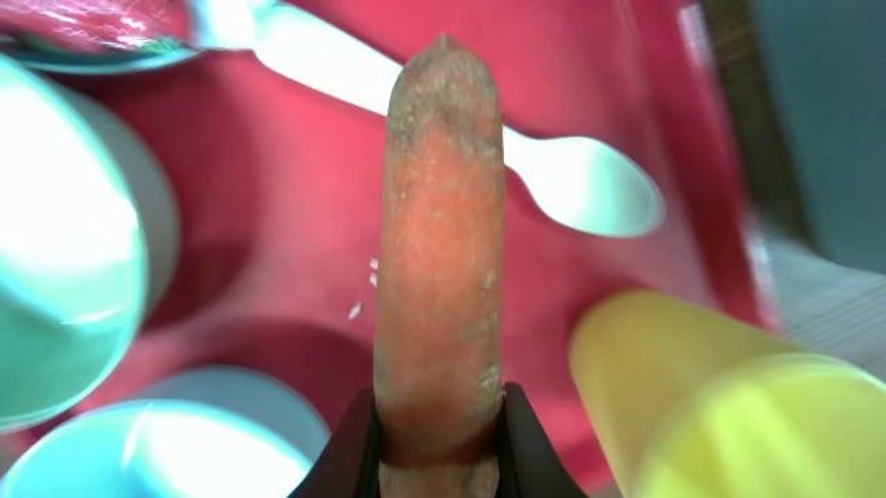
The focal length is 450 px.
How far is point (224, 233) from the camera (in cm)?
17.7
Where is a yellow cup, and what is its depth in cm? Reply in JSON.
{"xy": [780, 440], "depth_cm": 10.4}
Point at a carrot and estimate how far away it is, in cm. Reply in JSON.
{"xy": [438, 340], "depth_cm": 7.3}
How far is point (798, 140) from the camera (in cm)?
17.7
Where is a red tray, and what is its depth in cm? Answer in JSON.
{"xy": [269, 150], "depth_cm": 17.0}
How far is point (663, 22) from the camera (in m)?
0.156
